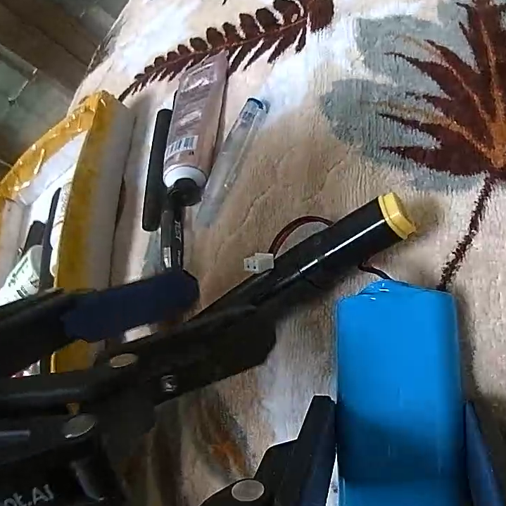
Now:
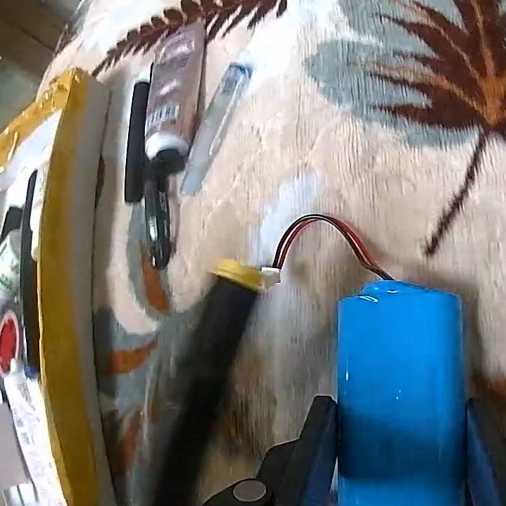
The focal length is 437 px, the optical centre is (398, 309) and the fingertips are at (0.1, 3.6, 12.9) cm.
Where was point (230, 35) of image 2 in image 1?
[251, 68]
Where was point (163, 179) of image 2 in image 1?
[180, 208]
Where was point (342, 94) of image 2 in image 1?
[353, 133]
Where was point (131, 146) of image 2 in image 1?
[151, 173]
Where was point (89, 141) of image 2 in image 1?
[112, 163]
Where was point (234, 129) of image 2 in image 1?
[250, 162]
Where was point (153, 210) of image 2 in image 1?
[168, 238]
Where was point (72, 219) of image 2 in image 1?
[92, 240]
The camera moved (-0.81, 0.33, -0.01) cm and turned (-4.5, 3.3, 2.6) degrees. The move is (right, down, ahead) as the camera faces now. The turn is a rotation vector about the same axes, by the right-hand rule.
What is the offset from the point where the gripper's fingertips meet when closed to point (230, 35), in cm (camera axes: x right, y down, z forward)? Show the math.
In image 1: (251, 68)
Lens distortion: too large to triangulate
Depth by eye ≈ 18.8 cm
Right of the camera ≈ -9.0 cm
Down from the camera ≈ -14.7 cm
Offset = (right, down, depth) − fingertips = (-9.0, -14.7, 18.8) − (0.1, 3.6, 12.9) = (-9.1, -18.3, 5.9) cm
Between the fingers? no
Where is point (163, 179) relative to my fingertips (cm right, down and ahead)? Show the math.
In image 1: (180, 208)
Lens distortion: too large to triangulate
Depth by eye ≈ 18.2 cm
Right of the camera ≈ -11.4 cm
Down from the camera ≈ -6.3 cm
Offset = (right, down, depth) − fingertips = (-11.4, -6.3, 18.2) − (0.1, 3.6, 12.9) = (-11.5, -9.9, 5.3) cm
Between the fingers? no
